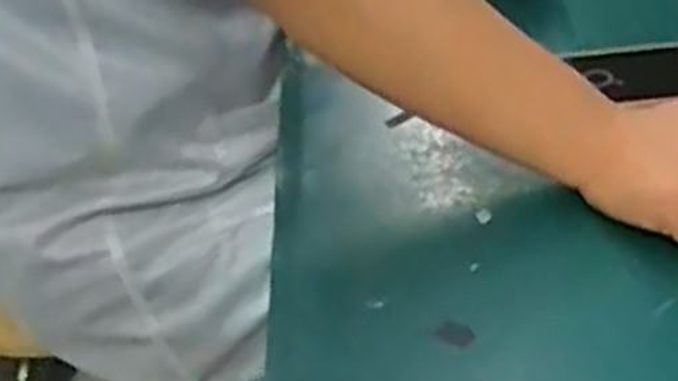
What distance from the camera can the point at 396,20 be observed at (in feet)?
1.74

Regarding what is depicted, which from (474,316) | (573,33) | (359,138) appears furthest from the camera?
(573,33)

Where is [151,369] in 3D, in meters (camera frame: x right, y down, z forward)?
(-0.163, 0.158, 0.873)

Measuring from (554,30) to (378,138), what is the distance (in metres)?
0.22

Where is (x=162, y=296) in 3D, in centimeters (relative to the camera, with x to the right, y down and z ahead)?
(-14.3, 8.7, 81.4)

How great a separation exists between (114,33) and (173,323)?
25.3 centimetres

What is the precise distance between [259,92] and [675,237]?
37.6 cm

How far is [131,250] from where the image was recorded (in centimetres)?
80.0

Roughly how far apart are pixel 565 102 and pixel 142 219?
0.39 metres

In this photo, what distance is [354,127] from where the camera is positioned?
26.36 inches

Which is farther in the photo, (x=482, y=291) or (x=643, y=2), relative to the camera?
(x=643, y=2)

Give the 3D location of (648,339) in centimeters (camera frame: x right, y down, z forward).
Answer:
(16.2, 7.8, 48.8)

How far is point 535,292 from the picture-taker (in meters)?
0.53

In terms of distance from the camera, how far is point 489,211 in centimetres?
59.6

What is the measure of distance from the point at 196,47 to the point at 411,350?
0.32 metres

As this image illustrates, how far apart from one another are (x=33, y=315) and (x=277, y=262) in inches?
13.29

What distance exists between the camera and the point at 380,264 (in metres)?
0.57

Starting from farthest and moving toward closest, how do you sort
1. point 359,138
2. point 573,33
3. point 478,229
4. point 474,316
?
point 573,33
point 359,138
point 478,229
point 474,316

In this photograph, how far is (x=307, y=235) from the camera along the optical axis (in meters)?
0.60

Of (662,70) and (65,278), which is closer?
(662,70)

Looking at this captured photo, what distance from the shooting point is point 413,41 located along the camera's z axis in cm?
53.6

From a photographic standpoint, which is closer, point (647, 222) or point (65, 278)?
point (647, 222)

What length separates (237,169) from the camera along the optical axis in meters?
0.82
